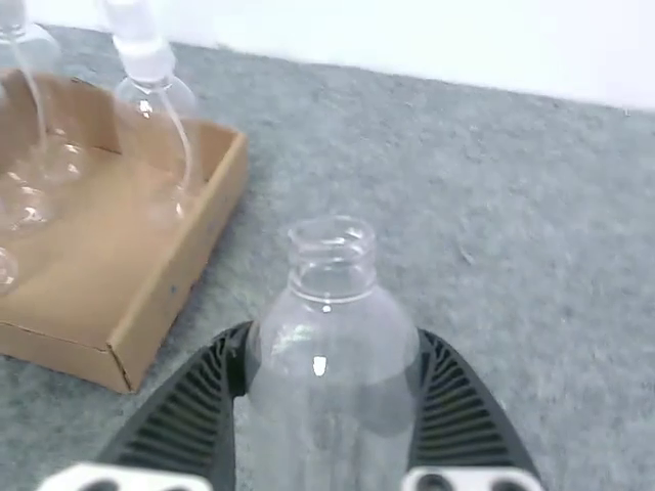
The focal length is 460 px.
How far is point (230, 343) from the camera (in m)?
0.119
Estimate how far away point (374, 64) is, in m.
0.480
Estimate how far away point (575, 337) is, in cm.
29.4
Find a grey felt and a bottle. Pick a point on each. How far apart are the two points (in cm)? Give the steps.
Grey felt: at (508, 204), depth ≈ 36.8 cm
Bottle: at (333, 365), depth ≈ 11.1 cm
Offset in the image plane ≈ 15.6 cm
Depth offset = 36.8 - 11.1 = 25.7 cm
Distance = √(offset in the image plane² + depth offset²) = √(15.6² + 25.7²) = 30.1 cm
